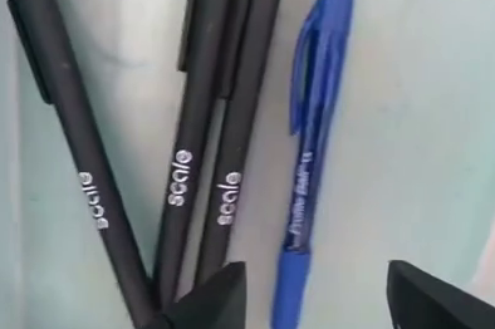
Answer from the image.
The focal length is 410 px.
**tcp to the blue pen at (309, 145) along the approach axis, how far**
Moving straight along its axis, the tool tip reaches the level of the blue pen at (309, 145) after 3.5cm.

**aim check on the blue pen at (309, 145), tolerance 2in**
yep

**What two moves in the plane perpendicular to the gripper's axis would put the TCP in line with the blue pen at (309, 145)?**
The sideways and vertical offset from the gripper's axis to the blue pen at (309, 145) is 0.1cm left and 3.0cm up.

